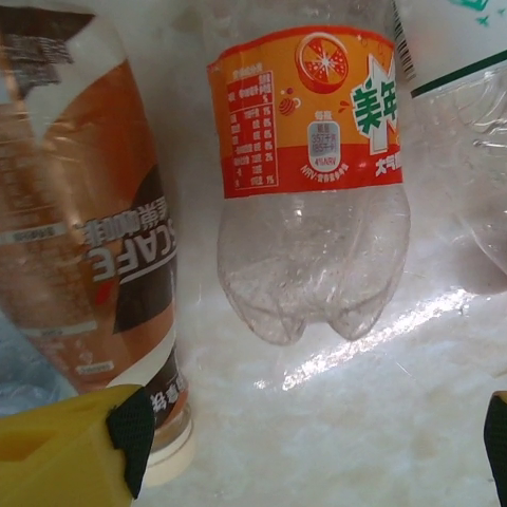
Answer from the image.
Which direction, right or left, is a sideways-moving arm going if it passes over the small orange-label bottle at <306, 186> before the brown-label bottle at <80, 243>? -> left
From the camera's view, which side of the small orange-label bottle at <306, 186> should you push, left or right, to slide it toward the brown-label bottle at <80, 243>? -> right
